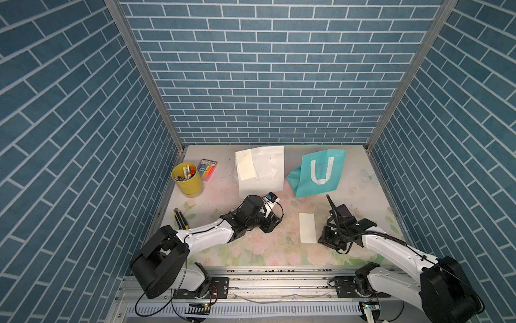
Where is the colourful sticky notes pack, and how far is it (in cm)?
(206, 168), 111.0 cm
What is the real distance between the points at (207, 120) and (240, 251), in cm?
71.8
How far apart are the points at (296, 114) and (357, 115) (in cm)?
34.4
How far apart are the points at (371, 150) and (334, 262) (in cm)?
77.7
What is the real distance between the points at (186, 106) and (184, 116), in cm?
7.3
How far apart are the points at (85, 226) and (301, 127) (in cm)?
102.2
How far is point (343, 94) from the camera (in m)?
1.00
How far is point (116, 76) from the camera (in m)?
0.74
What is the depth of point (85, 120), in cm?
60.8
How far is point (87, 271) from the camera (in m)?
0.61
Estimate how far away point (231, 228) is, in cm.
60.7
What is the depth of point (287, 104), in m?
1.04
